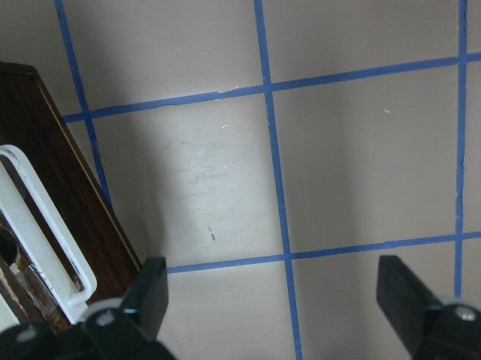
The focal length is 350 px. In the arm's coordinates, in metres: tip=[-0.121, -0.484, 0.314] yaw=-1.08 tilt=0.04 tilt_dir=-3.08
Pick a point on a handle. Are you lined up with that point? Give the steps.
Handle: pixel (71, 300)
Going straight down, the gripper lands at: (263, 152)
Gap right in the image ≈ -0.186 m
Gap up in the image ≈ -0.113 m
Image right, in the arm's axes = (cos(yaw), sin(yaw)) = (cos(-1.08), sin(-1.08)) = (0.471, -0.882)
Image up, in the arm's axes = (-sin(yaw), cos(yaw)) = (0.882, 0.471)
Move = gap right × image right + gap up × image up = -0.186 × (0.471, -0.882) + (-0.113) × (0.882, 0.471) = (-0.187, 0.111) m
Target = tip + move = (-0.121, -0.484) + (-0.187, 0.111) = (-0.308, -0.373) m
Length of the move = √((-0.187)² + 0.111²) = 0.217 m
Lined up (within 0.02 m)? 0.217 ≥ 0.02, so no
